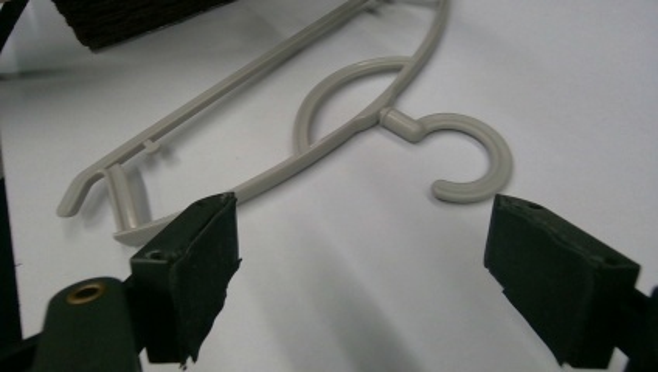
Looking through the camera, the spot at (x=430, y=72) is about twenty-five centimetres away.
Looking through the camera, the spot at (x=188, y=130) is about twenty-three centimetres away.
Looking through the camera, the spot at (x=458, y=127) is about twenty-two centimetres away.
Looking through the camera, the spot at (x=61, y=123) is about twenty-five centimetres away.
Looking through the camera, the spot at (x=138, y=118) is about twenty-four centimetres away.
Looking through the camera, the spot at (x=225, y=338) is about fifteen centimetres away.
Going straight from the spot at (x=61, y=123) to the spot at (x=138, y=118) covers six centimetres.
